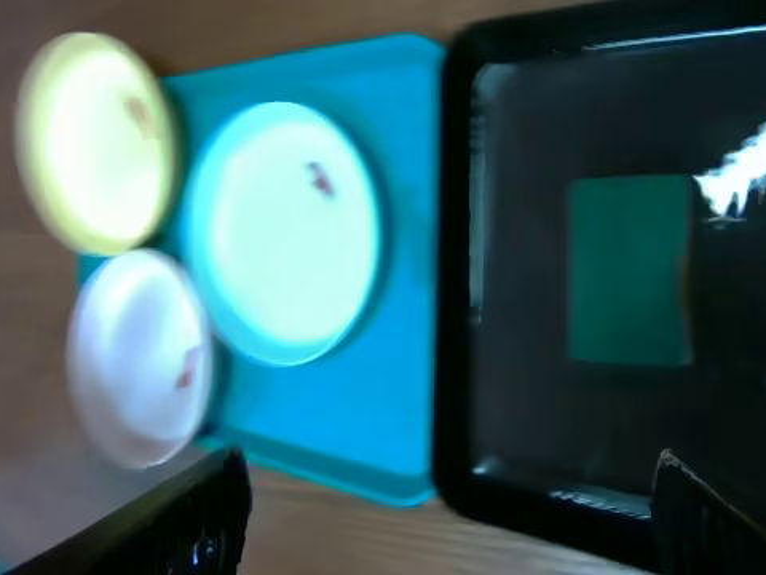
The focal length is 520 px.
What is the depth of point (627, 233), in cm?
25.4
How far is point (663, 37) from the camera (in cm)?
25.8
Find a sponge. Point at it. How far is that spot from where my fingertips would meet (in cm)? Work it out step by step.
Where the fingertips would meet: pixel (447, 475), depth ≈ 9.5 cm
Sponge: pixel (629, 273), depth ≈ 25.5 cm
Forward = object depth − fingertip depth = 25.5 − 9.5 = 16.0 cm
Right of the fingertips ≈ 8.9 cm
Down from the fingertips ≈ -4.0 cm
Straight-line distance = √(forward² + right² + down²) = √(16.0² + 8.9² + (-4.0)²) = 18.7 cm
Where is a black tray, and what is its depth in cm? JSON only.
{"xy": [461, 240], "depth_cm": 31.0}
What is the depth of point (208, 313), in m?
0.416
